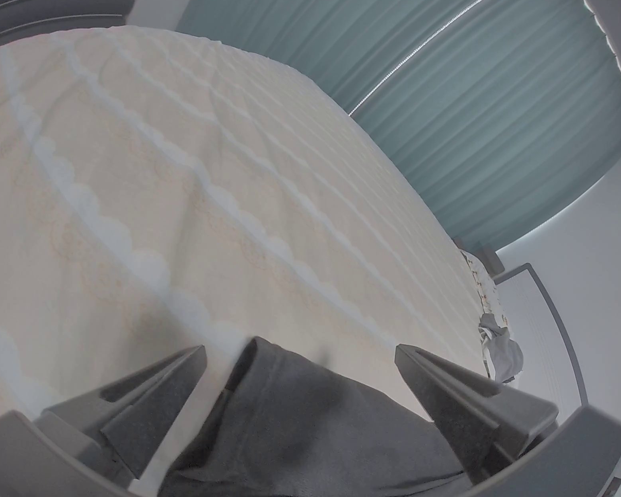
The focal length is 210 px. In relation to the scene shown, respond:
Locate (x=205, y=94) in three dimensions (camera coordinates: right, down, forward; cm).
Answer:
(-12.7, -19.2, 20.0)

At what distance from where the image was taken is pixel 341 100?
1200mm

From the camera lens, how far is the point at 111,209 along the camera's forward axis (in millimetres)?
82

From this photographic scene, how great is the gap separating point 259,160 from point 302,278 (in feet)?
0.42

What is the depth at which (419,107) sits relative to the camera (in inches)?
43.15

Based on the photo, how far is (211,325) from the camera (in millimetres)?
97

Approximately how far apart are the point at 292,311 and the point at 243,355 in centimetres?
4.6

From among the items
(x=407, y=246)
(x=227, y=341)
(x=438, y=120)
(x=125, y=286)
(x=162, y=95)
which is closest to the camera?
(x=125, y=286)

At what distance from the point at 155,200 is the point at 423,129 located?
1573 mm

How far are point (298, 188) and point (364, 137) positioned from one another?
0.81 metres

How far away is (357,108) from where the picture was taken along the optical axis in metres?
1.21

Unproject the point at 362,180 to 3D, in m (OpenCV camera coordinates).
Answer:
(0.106, -0.137, 0.404)

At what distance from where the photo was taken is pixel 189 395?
6.8 cm

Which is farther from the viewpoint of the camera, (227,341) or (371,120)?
(371,120)

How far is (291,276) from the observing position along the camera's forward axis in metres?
0.15

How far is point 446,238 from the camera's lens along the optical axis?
1.01 meters

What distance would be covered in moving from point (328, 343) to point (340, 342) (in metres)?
0.01

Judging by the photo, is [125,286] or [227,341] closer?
[125,286]

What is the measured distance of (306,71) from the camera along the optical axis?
112.2 centimetres

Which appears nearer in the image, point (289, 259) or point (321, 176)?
point (289, 259)

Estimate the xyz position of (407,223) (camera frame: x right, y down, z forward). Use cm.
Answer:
(24.2, -6.1, 49.0)

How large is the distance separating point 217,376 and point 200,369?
0.01 meters

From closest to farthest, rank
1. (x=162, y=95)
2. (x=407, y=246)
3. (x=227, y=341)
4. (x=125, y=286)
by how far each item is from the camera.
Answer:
(x=125, y=286) < (x=227, y=341) < (x=162, y=95) < (x=407, y=246)
